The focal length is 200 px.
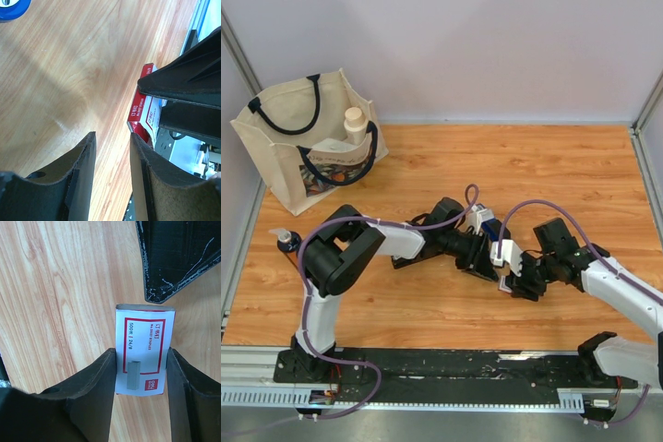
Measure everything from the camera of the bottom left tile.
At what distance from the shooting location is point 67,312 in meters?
0.188

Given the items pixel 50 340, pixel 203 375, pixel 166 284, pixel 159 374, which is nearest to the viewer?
pixel 203 375

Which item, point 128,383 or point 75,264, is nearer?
point 128,383

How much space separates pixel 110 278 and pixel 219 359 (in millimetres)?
127

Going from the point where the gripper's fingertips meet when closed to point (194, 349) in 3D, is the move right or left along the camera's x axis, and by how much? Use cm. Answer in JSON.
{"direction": "right", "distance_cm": 6.1}

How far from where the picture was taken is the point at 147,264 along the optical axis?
0.355ft

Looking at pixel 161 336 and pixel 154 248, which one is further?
pixel 161 336

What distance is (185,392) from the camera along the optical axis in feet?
0.235

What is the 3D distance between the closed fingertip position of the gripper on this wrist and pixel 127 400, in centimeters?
7.1

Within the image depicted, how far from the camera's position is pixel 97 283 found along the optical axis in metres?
0.178

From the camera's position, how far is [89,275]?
0.178m

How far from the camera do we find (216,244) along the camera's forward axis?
0.085 metres

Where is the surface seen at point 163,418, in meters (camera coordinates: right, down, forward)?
(0.054, 0.089, 0.195)

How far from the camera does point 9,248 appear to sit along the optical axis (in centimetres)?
18.5

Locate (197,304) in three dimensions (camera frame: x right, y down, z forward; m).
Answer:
(0.078, -0.025, 0.167)

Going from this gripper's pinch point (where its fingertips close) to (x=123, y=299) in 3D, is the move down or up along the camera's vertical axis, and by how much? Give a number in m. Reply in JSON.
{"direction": "up", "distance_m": 0.046}

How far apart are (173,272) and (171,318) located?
0.106 feet

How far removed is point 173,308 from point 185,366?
0.145ft

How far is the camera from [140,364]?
13.7 cm

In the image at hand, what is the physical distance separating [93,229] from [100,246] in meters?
0.015

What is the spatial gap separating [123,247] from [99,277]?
0.109ft

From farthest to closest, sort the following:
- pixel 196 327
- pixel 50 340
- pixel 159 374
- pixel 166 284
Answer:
pixel 50 340
pixel 196 327
pixel 159 374
pixel 166 284

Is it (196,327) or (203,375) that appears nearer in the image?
(203,375)

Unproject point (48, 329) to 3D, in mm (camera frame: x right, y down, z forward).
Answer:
(-57, -2, 195)

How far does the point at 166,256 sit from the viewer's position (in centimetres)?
10.0

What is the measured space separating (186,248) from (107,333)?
0.362 ft

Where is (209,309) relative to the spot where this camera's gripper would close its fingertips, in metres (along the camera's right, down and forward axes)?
(0.072, -0.036, 0.018)
